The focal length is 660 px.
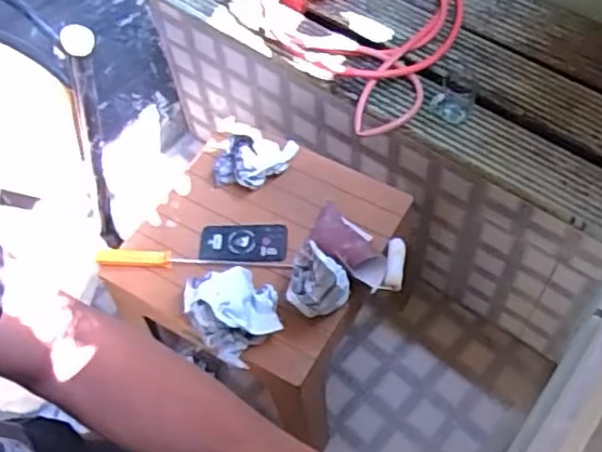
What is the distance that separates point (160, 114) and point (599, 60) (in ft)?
3.685

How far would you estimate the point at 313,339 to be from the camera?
3.802 ft

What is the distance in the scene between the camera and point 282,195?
132.8 centimetres

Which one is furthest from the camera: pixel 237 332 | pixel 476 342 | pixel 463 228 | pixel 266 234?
pixel 476 342

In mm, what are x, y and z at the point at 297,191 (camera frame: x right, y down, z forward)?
(-6, -69, 1340)

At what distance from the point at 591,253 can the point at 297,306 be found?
560mm

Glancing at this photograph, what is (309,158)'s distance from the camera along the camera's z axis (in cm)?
137.3

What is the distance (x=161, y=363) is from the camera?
476 millimetres

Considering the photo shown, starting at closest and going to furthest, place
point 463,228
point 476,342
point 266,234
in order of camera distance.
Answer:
point 266,234 → point 463,228 → point 476,342

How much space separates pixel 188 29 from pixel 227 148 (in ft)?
1.192

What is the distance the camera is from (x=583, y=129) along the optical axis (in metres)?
1.297

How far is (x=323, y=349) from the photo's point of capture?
1176 millimetres

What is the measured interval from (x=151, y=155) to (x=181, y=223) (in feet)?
2.097

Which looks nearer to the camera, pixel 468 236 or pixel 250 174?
pixel 250 174

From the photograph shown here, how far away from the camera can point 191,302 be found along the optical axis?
112.5 centimetres

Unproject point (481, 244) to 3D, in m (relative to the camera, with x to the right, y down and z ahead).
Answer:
(0.395, 0.041, 1.422)

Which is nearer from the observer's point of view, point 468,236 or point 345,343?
point 468,236

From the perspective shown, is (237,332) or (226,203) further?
(226,203)

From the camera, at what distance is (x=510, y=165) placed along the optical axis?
4.127 ft

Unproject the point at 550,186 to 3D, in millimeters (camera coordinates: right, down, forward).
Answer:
(472, -75, 1221)

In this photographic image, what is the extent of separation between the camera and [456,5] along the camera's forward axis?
56.80 inches

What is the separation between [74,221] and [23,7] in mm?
431

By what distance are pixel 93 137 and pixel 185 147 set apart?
82.5 cm
